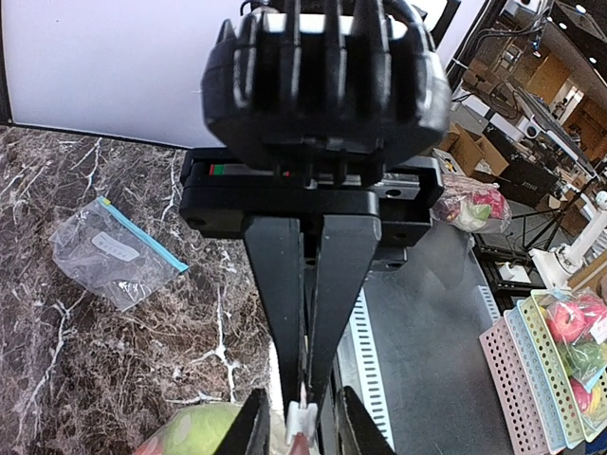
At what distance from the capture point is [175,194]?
1.819ft

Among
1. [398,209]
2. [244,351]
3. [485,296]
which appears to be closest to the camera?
[398,209]

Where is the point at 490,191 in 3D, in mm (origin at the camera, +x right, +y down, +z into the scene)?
(479, -93, 697)

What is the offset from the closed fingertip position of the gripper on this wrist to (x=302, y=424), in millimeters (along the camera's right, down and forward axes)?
(0, 13, 5)

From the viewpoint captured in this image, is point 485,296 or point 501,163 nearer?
point 485,296

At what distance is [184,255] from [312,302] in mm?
412

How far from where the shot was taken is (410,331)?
524 mm

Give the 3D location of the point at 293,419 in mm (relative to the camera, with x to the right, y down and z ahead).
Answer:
(-1, 65, 98)

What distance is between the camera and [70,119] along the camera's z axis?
1.984 ft

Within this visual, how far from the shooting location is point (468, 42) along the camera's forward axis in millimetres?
548

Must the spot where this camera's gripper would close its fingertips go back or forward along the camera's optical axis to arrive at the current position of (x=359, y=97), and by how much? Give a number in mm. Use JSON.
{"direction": "back", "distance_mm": 55}

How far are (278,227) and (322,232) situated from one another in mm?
15

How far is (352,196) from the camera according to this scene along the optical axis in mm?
108

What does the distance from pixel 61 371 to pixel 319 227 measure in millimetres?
394

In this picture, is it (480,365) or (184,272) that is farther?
(480,365)

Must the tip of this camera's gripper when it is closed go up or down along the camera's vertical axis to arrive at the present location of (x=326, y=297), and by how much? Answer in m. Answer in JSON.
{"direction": "up", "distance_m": 0.032}

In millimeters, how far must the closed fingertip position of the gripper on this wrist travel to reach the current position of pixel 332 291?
37

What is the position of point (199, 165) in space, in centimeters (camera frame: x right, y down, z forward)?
(-3.5, -2.3, 11.5)

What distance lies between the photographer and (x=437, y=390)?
458 millimetres

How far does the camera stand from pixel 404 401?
1.408ft

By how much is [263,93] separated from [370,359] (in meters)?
0.492

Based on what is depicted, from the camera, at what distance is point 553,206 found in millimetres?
3128

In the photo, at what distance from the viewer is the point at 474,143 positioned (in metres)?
2.873

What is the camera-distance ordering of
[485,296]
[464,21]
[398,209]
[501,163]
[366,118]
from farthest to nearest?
[501,163] → [485,296] → [464,21] → [398,209] → [366,118]

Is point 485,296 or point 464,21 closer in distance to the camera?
point 464,21

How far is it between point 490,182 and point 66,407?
353.8 centimetres

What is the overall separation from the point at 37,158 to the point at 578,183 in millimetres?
5097
